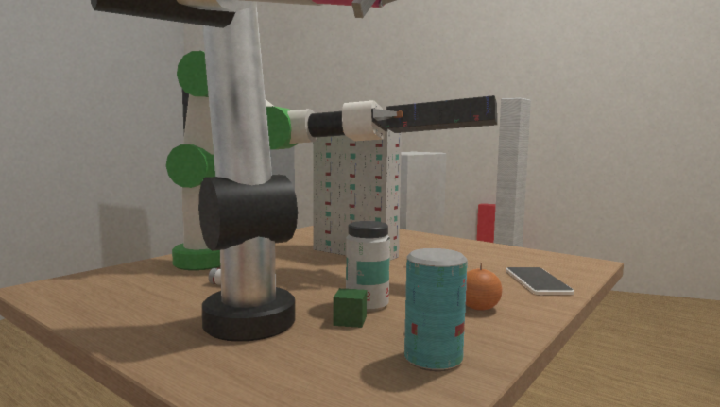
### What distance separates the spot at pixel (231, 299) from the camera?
609 millimetres

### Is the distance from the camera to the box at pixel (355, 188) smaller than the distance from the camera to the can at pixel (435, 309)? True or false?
False

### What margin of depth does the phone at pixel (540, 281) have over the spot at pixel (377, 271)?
132 millimetres

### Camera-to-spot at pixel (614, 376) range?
2337 millimetres

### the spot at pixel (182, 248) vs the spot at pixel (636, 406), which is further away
The spot at pixel (636, 406)

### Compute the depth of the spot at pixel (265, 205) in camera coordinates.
590 millimetres

